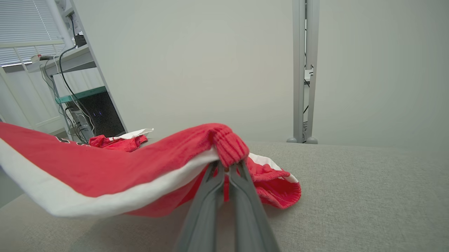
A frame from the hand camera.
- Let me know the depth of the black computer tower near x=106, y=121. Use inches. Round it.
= 75
